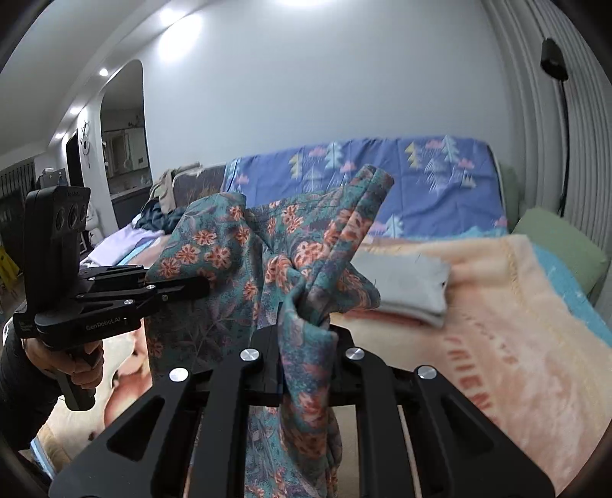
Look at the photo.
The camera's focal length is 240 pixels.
Q1. Could you check if the point at [422, 85] is closer to the camera than 40 cm?
A1. No

Q2. Estimate the distance between the camera and the peach blanket at [497, 314].
A2. 36.1 cm

Q3. Camera-to-point at [428, 219] range?
A3. 92.1 cm

